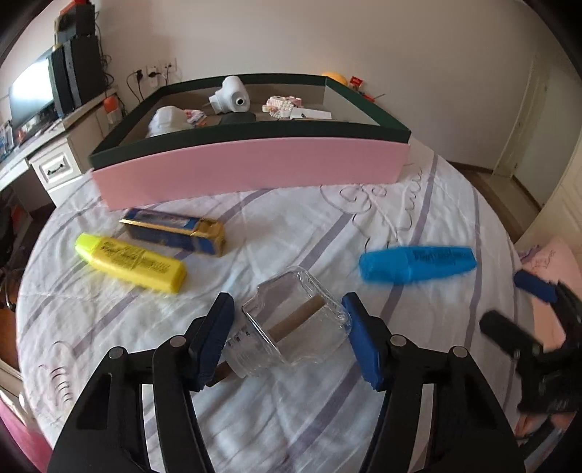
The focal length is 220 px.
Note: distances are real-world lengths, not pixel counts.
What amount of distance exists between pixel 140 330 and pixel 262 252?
8.9 cm

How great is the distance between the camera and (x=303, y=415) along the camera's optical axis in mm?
80

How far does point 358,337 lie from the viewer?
0.279 ft

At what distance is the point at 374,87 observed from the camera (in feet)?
3.605

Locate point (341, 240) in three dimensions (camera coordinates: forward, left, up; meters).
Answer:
(0.150, -0.038, -0.001)

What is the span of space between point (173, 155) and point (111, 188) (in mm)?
66

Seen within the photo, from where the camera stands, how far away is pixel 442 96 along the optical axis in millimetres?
1142

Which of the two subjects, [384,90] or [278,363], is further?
[384,90]

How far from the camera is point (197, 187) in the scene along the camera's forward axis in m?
0.165

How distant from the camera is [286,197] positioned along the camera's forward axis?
0.174 meters

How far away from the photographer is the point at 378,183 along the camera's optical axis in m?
0.196

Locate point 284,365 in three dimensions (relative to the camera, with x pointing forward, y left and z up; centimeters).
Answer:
(9.7, 0.0, -6.1)

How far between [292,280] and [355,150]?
11.6 centimetres

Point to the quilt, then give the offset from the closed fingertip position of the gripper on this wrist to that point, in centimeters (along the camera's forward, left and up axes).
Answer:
[291,226], offset (2.5, -0.4, 4.4)

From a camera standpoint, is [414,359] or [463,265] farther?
[463,265]

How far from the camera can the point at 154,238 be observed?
5.25 inches

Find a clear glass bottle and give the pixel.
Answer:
(296, 328)

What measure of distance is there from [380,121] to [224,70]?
110.3 centimetres

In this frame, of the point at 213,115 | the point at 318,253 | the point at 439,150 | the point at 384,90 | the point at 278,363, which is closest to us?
the point at 278,363
